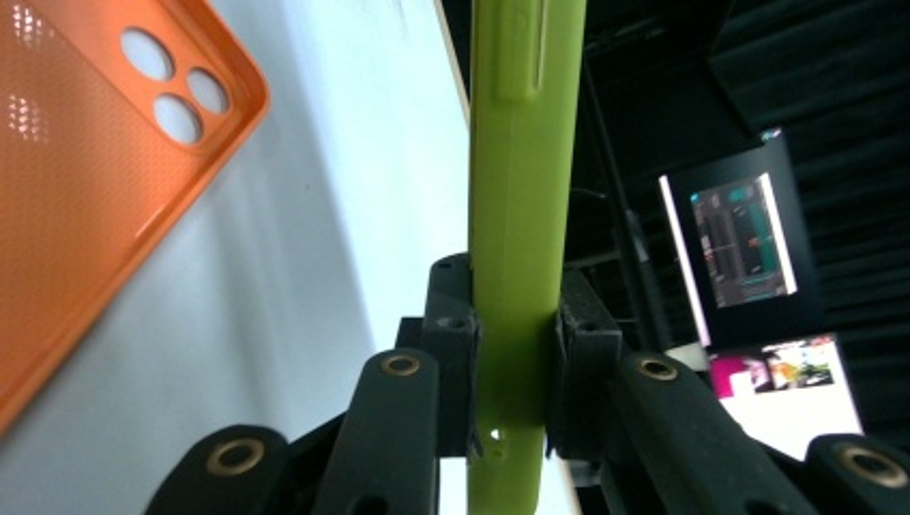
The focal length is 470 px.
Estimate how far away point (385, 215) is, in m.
0.261
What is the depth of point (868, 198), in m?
1.444
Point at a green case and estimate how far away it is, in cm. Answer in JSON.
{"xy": [526, 59], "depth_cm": 6.8}
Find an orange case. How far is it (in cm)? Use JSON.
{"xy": [101, 179], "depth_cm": 12.3}
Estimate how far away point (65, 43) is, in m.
0.123
